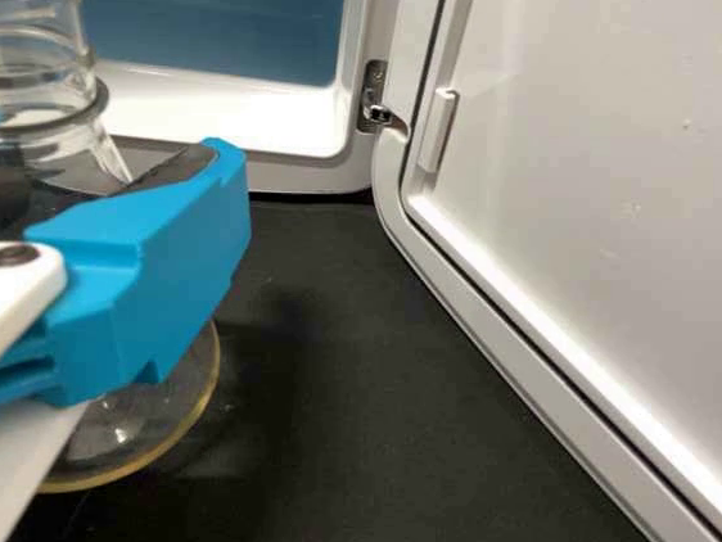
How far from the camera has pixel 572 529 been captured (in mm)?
179

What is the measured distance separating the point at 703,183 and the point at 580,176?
0.121 ft

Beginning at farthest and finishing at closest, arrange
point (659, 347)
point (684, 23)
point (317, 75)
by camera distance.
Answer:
point (317, 75)
point (659, 347)
point (684, 23)

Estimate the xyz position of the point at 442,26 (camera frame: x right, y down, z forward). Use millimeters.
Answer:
(30, -89, 203)

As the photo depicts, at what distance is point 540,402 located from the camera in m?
0.19

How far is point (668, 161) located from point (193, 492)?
16.2cm

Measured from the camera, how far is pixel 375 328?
0.749ft

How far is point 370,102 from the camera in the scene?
10.07 inches

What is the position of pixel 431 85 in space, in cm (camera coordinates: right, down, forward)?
(2.7, -7.2, 21.6)

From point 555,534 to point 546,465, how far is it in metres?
0.02

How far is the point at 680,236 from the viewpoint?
0.15m

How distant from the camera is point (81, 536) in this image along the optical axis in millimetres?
156

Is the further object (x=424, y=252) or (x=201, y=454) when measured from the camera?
(x=424, y=252)

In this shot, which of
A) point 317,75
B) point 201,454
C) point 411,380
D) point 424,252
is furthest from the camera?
point 317,75

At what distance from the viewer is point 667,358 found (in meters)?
0.15

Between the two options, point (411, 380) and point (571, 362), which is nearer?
point (571, 362)

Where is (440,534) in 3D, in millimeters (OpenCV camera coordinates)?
(24, 79, 171)

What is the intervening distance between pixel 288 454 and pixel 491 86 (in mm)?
143

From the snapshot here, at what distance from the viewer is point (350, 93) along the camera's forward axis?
26.5 cm

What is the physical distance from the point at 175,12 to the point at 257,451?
28.2cm

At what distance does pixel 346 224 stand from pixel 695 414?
0.17 metres

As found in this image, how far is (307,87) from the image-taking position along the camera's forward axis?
32.2cm

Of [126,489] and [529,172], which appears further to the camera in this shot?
[529,172]
